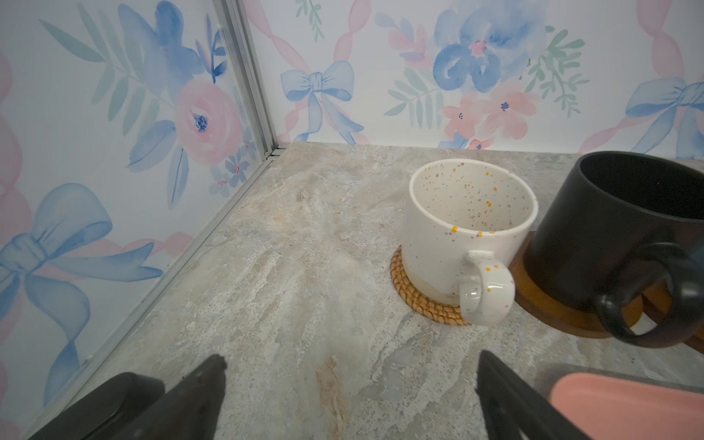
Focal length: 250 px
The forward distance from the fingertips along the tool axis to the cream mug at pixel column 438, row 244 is three inches.
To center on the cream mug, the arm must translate right.
